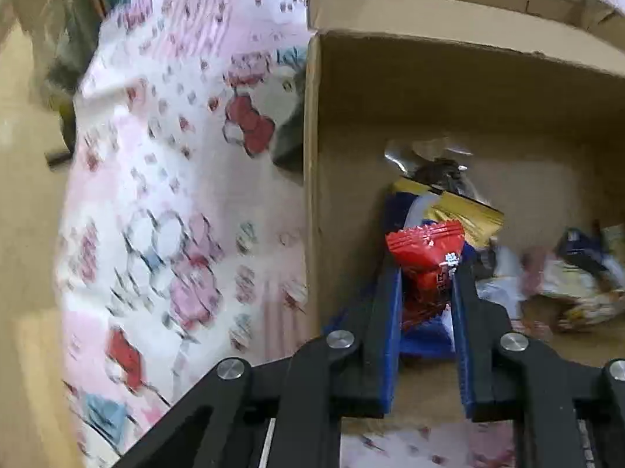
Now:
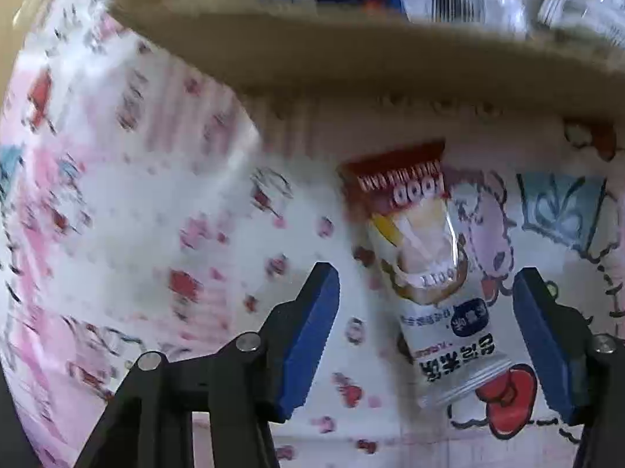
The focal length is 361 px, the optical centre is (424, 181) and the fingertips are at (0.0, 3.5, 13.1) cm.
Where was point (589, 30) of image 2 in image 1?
[559, 292]
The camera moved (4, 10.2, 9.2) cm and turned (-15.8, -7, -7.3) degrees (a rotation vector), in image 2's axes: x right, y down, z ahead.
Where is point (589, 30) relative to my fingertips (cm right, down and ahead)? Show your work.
Match in image 1: (559, 292)
Lens distortion: too large to triangulate
Depth ≈ 15.1 cm
Right of the camera ≈ 8.0 cm
Down from the camera ≈ -7.3 cm
Offset = (right, down, depth) - fingertips = (8.0, -7.3, 15.1) - (0.0, 3.5, 13.1) = (8.0, -10.8, 2.0) cm
Between the fingers? no
